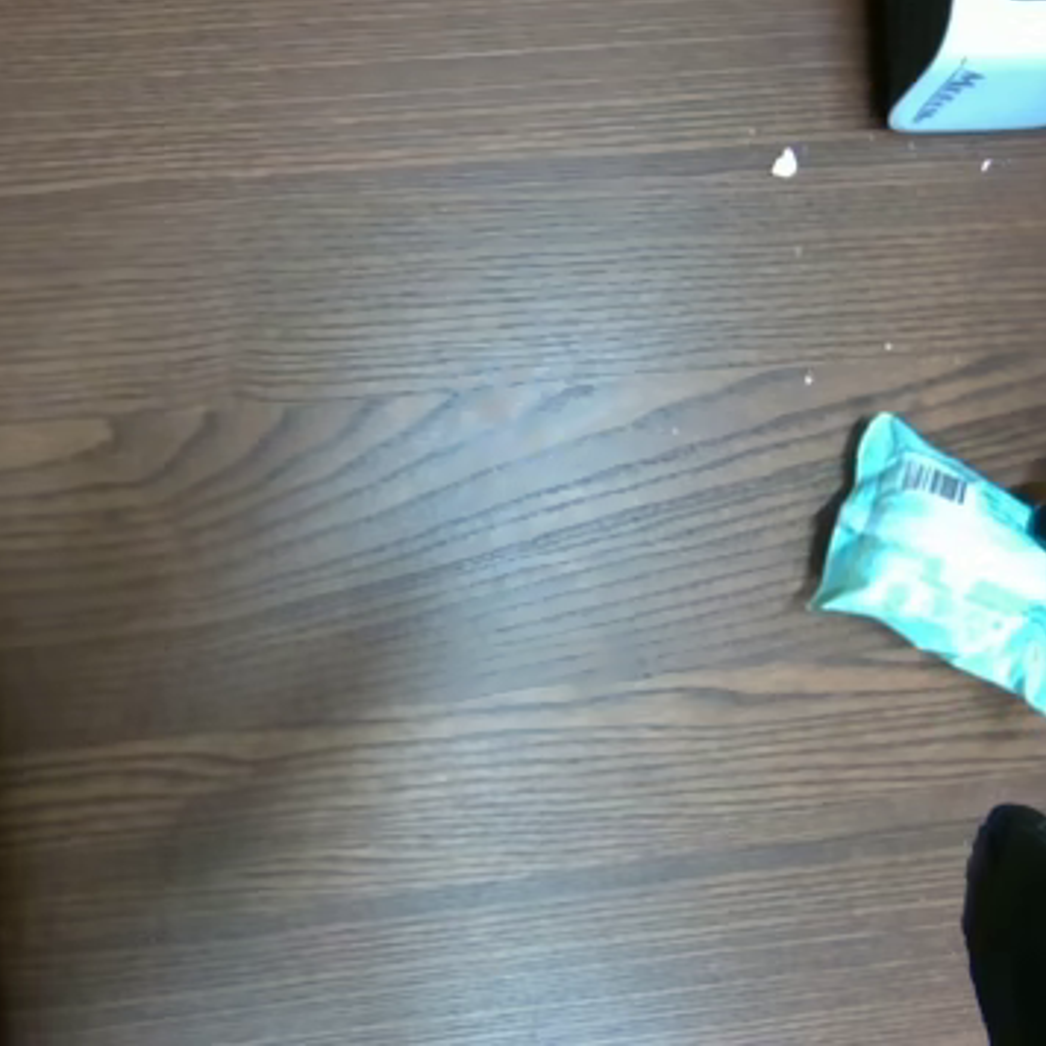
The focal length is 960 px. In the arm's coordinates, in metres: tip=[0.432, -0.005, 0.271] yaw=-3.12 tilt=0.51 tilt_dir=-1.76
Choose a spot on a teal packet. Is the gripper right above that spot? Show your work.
Teal packet: at (938, 565)
Where the gripper would land: (364, 632)
Gap right in the picture ≈ 0.224 m
Gap up in the picture ≈ 0.028 m
Picture right, in the arm's axes = (cos(yaw), sin(yaw)) = (cos(-3.12), sin(-3.12)) = (-1.000, -0.022)
Picture up, in the arm's axes = (-sin(yaw), cos(yaw)) = (0.022, -1.000)
Move = gap right * picture right + gap up * picture up = 0.224 * (-1.000, -0.022) + 0.028 * (0.022, -1.000) = (-0.223, -0.033) m
Target = tip + move = (0.432, -0.005) + (-0.223, -0.033) = (0.209, -0.038) m
Distance to move = sqrt((-0.223)^2 + (-0.033)^2) = 0.225 m
Lined up (within 0.02 m)? 0.225 >= 0.02, so no
